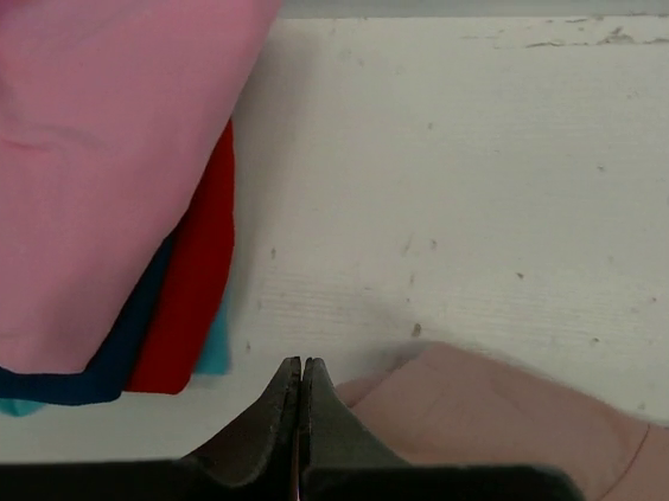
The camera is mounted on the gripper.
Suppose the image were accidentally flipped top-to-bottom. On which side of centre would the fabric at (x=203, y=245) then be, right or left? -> Left
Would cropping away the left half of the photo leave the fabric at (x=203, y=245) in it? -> No
